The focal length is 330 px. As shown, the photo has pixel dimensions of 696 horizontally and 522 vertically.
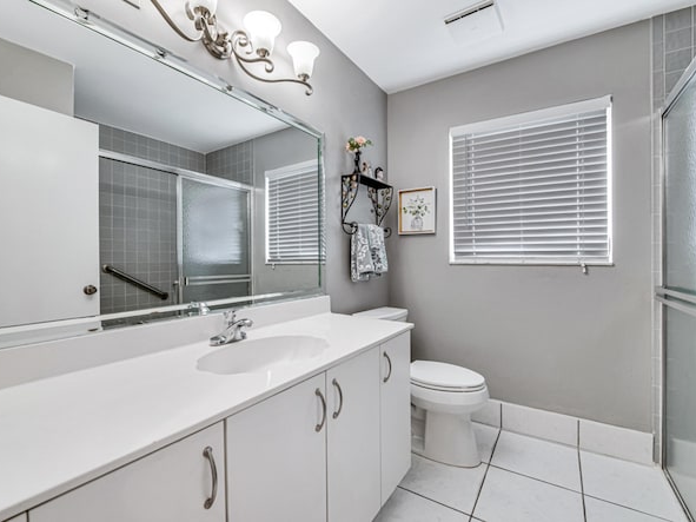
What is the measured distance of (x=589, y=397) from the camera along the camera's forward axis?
5.97 feet

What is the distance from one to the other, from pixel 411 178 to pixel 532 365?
1467 mm

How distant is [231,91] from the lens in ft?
4.48

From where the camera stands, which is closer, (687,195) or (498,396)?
(687,195)

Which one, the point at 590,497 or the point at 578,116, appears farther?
the point at 578,116

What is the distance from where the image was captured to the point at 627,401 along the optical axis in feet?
5.66

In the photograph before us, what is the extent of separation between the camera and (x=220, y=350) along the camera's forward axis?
3.76 ft

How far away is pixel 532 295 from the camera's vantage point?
6.43ft

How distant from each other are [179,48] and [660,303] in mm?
2446

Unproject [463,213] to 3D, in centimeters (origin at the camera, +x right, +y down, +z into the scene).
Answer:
(78, -32, 220)

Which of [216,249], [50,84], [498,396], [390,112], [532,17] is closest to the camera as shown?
[50,84]

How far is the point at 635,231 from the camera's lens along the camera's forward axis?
170cm

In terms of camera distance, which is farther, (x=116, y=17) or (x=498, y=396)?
(x=498, y=396)

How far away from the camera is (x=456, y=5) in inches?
63.4

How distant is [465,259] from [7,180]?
6.96 ft

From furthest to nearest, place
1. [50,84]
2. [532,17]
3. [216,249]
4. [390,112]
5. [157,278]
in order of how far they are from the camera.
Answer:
[390,112], [532,17], [216,249], [157,278], [50,84]

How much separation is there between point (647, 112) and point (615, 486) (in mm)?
1873

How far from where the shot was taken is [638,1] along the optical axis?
1556 mm

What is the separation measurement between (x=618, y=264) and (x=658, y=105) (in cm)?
83

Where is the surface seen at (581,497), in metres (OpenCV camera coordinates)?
(1.06, 1.07, 1.46)

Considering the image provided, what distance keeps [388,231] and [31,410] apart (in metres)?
2.06

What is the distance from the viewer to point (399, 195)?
2.43m

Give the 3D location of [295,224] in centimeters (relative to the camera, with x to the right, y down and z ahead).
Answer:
(-27, -19, 170)
